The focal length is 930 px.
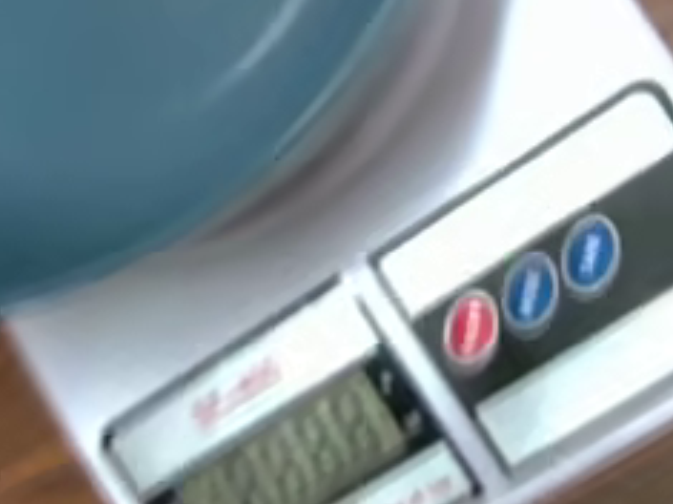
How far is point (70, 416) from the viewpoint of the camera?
209 mm

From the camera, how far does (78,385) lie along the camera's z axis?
208 millimetres

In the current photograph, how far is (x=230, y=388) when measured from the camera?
7.90 inches

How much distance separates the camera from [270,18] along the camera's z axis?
0.188 meters

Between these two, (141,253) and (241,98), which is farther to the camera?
(241,98)

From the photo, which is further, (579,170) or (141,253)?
(579,170)

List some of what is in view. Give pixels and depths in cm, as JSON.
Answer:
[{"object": "scale", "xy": [597, 339], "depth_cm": 18.7}]

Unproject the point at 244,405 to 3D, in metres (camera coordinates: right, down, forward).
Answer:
(-0.020, 0.033, 0.200)

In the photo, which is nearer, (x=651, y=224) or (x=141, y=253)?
(x=141, y=253)

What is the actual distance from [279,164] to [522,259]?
0.083 metres

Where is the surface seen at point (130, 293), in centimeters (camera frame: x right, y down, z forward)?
(-4.5, 0.9, 20.4)

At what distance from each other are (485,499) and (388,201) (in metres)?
0.066

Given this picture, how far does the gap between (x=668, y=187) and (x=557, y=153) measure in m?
0.023

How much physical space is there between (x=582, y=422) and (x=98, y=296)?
10.7cm

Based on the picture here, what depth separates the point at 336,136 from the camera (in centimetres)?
18.3

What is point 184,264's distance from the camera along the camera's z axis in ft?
0.661

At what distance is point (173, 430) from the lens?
0.204 meters

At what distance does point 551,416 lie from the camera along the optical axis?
0.190 meters
